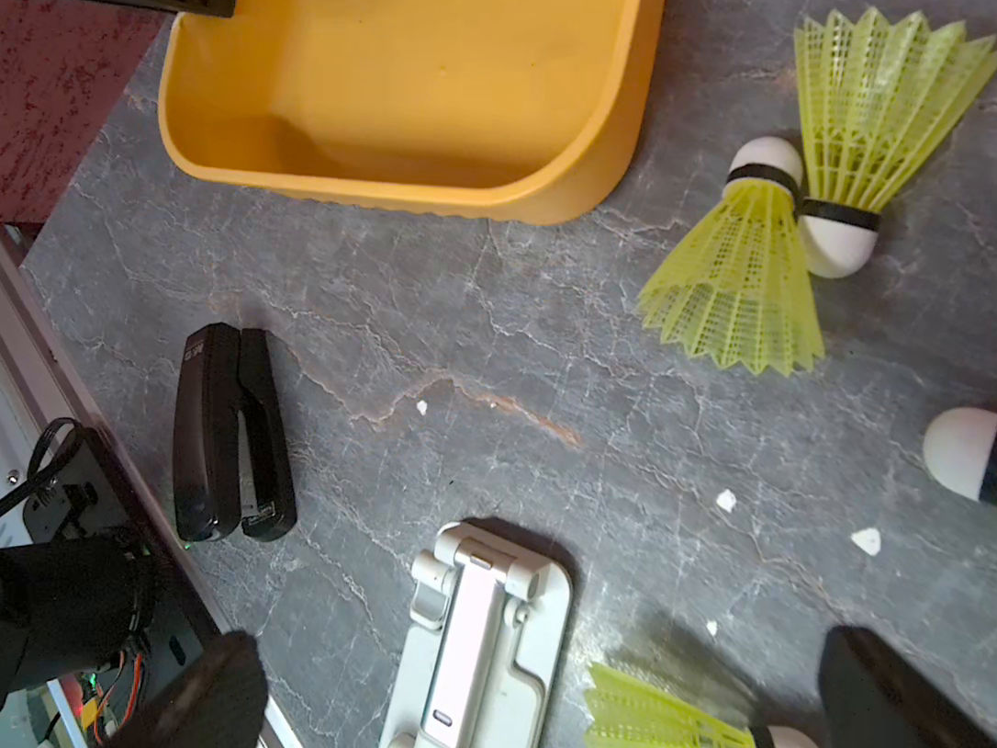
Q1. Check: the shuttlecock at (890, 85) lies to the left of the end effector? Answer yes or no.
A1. No.

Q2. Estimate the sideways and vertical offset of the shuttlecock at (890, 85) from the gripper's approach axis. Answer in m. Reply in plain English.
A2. Aligning the claw with the shuttlecock at (890, 85) in the gripper frame takes 0.117 m to the right and 0.060 m up.

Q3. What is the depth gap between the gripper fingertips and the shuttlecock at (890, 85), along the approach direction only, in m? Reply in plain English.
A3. The shuttlecock at (890, 85) lies ahead of the gripper tips, along the gripper axis, by 0.158 m.

